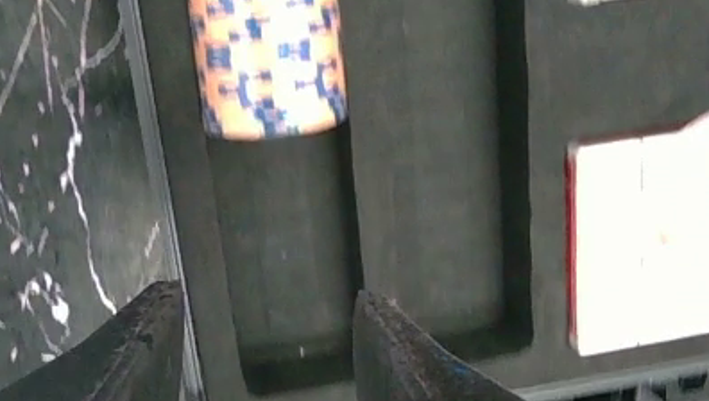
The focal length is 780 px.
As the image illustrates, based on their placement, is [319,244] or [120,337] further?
[319,244]

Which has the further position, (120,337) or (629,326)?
(629,326)

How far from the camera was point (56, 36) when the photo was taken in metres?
0.242

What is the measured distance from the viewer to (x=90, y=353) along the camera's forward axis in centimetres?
10.3

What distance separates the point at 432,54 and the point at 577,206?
0.062 m

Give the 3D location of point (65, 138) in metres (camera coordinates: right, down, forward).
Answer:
(-0.097, -0.021, 0.252)

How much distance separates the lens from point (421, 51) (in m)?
0.238

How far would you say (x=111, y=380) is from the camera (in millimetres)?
94

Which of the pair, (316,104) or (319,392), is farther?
(319,392)

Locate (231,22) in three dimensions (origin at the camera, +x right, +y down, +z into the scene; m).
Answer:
(-0.031, -0.044, 0.190)

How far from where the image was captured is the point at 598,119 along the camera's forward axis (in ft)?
0.763

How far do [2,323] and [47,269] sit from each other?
26mm

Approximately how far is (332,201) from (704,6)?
12.0 centimetres

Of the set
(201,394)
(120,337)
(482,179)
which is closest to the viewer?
(120,337)

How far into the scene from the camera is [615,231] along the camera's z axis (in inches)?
9.35

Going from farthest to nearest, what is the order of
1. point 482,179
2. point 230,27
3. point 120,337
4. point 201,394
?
1. point 482,179
2. point 201,394
3. point 230,27
4. point 120,337

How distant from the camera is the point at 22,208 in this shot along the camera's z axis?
0.836 ft

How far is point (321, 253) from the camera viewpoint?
0.250 metres

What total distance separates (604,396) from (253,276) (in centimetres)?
14.4

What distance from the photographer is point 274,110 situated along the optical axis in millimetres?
196

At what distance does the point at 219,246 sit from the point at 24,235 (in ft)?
0.274

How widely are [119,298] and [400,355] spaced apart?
188mm

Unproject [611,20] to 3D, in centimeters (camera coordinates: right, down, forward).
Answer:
(7.1, -5.0, 22.5)
